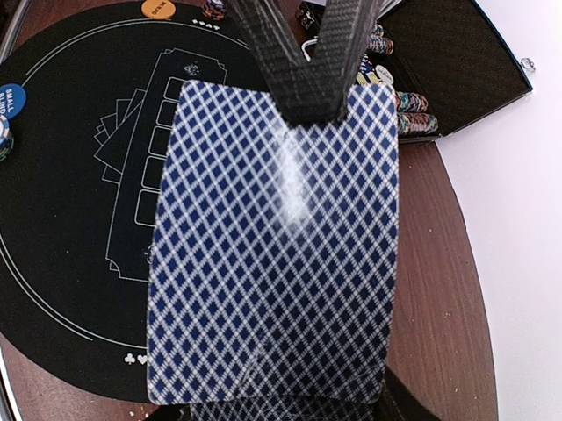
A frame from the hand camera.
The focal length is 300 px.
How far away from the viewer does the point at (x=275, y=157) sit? 0.075 m.
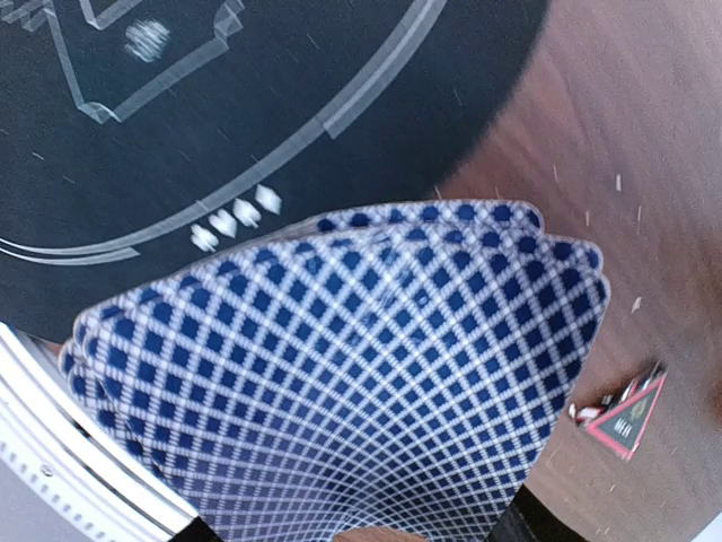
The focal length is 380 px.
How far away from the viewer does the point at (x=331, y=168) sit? 0.146 m.
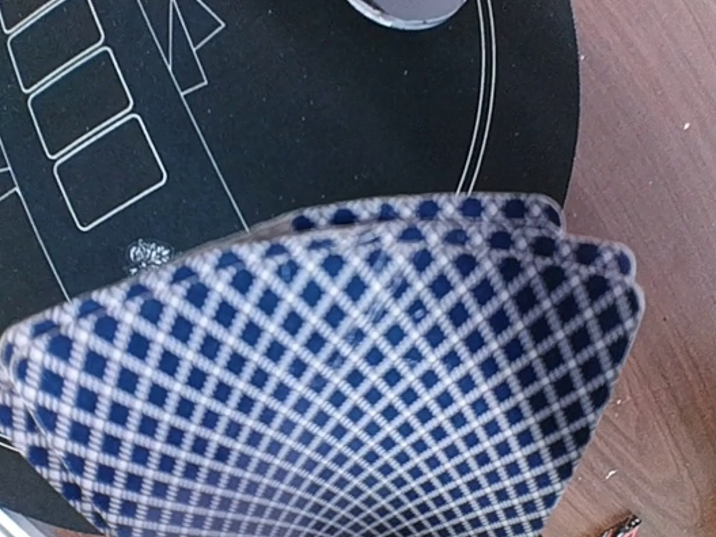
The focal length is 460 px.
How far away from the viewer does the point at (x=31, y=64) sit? 0.158 m.
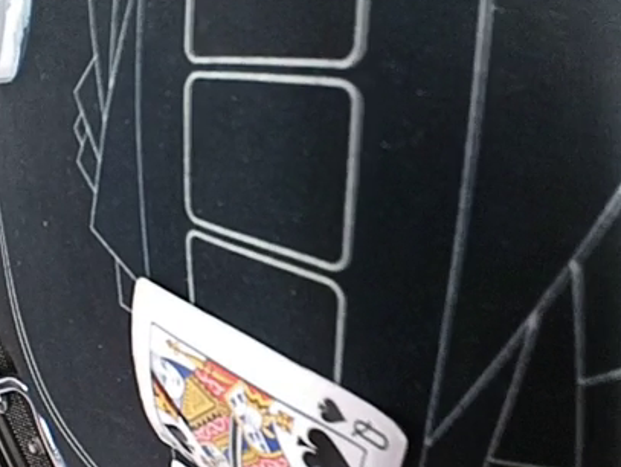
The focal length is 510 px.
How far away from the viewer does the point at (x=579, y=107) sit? 0.058 m.
